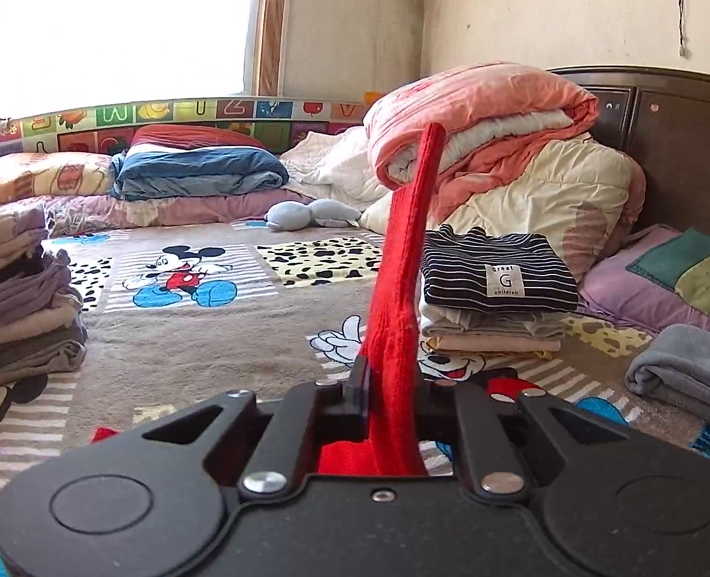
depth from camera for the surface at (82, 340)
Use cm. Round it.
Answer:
44 centimetres
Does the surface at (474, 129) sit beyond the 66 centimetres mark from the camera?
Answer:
yes
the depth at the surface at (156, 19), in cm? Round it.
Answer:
130 centimetres
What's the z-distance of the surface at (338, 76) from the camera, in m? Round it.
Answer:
1.66 metres
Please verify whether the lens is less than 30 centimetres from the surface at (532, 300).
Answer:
no
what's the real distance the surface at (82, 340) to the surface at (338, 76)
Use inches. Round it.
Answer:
64 inches
